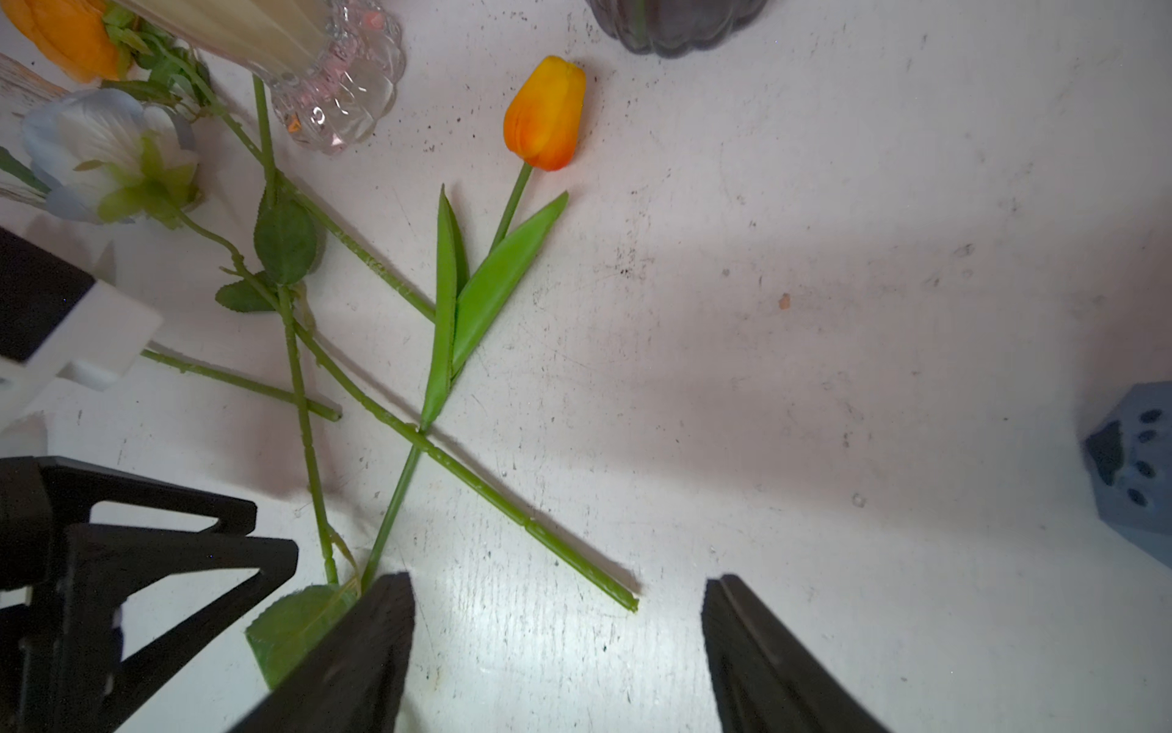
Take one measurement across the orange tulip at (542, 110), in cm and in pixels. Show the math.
True span ≈ 3.2 cm
Edges: (512, 103), (580, 120)
Span in the image = sqrt((580 - 512)^2 + (120 - 103)^2) = 70 px
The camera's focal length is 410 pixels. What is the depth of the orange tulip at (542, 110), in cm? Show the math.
Depth = focal length * true span / span in the image = 410 * 3.2 / 70 = 18.7 cm
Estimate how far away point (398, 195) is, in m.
0.240
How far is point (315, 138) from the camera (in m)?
0.254
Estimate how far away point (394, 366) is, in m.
0.229
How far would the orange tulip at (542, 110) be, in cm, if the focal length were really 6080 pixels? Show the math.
Depth = focal length * true span / span in the image = 6080 * 3.2 / 70 = 277.9 cm
